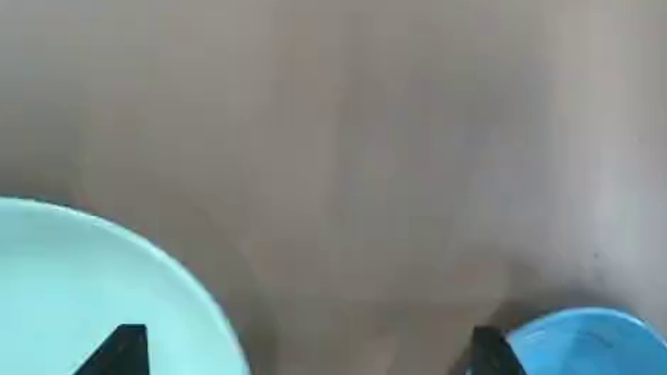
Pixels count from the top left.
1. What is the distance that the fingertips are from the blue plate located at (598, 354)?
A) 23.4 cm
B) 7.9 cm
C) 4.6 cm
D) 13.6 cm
A)
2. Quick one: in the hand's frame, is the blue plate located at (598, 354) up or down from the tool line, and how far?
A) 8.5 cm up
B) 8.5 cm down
B)
